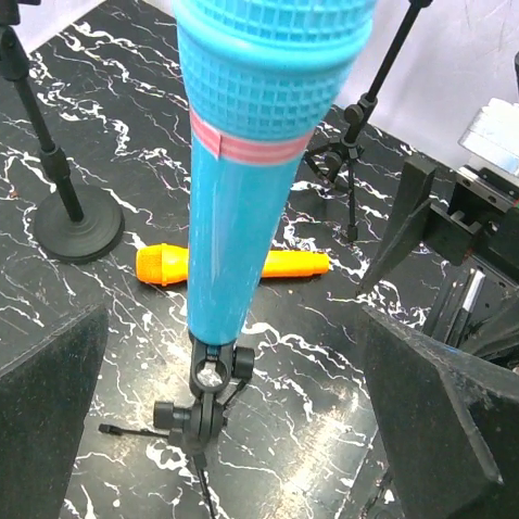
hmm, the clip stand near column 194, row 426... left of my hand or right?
left

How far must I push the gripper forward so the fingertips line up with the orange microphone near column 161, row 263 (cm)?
about 22.7 cm

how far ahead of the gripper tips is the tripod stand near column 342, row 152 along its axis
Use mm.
about 360 mm

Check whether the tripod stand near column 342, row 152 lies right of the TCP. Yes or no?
yes

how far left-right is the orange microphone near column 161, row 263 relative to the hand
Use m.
left 0.083 m

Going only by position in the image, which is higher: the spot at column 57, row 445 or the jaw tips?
the jaw tips

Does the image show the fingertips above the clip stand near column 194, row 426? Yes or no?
yes

